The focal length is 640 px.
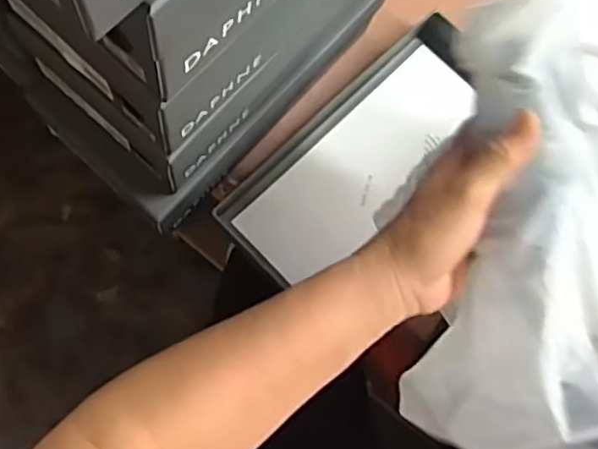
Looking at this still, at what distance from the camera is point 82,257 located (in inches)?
47.63

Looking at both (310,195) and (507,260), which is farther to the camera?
(310,195)

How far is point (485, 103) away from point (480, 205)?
7.2cm

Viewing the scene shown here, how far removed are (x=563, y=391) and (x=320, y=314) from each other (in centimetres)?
13.8

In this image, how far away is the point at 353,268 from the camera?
1.242ft

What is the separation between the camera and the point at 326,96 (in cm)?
63.6

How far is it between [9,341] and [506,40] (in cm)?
109.9

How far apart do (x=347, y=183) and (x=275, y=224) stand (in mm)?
80

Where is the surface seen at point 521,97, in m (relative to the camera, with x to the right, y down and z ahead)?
(0.124, -0.075, 0.379)

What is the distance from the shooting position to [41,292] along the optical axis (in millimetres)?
1202

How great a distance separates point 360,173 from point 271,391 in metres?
0.303

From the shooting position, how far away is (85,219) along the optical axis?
122.7cm

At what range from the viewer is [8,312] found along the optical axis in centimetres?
119.4

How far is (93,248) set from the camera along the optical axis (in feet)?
3.980

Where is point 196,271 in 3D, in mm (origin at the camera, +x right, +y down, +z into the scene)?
(-204, 85, 1245)

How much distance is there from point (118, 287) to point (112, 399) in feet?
2.936

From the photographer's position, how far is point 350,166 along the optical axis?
0.645 m

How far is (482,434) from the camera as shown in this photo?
0.437 meters

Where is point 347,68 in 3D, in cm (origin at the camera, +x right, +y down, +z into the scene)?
(4.6, -15.8, 63.7)
